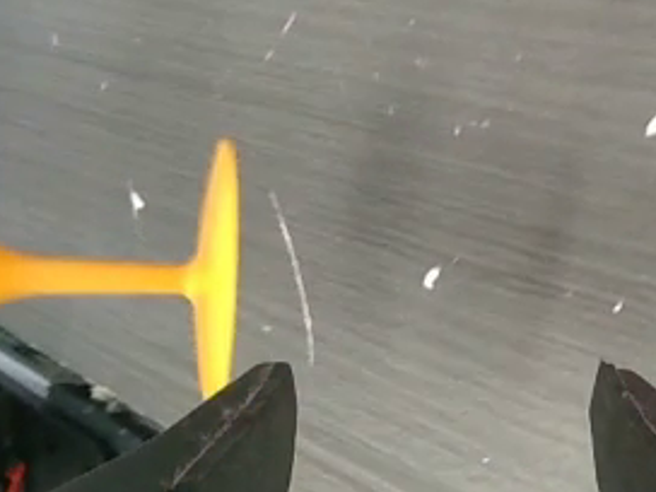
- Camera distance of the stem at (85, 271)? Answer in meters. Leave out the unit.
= 0.254
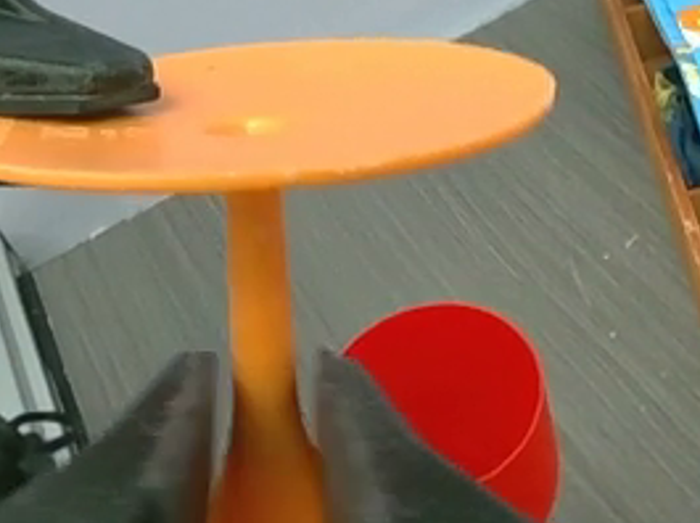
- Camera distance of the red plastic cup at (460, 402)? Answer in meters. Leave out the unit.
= 0.420
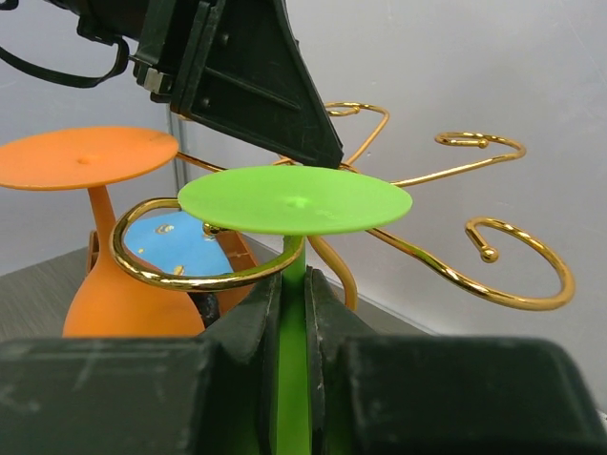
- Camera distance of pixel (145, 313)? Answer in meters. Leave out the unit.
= 0.190
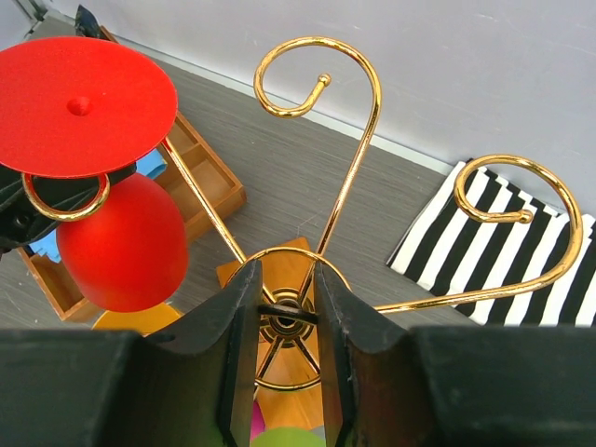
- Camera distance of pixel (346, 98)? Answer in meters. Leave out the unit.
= 0.513
